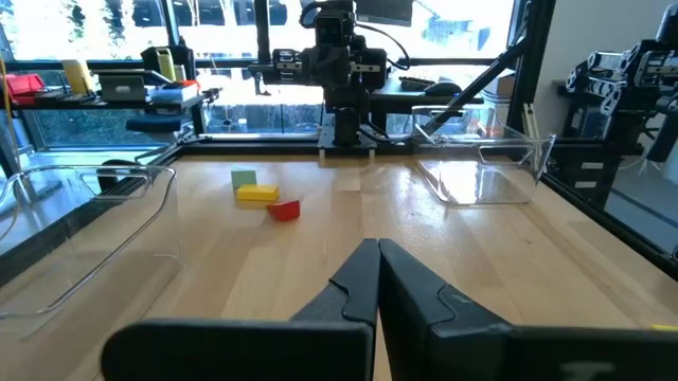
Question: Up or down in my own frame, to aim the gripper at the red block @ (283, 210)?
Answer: Down

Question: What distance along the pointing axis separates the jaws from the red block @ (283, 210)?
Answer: About 35.9 cm

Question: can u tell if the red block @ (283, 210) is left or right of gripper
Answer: Left

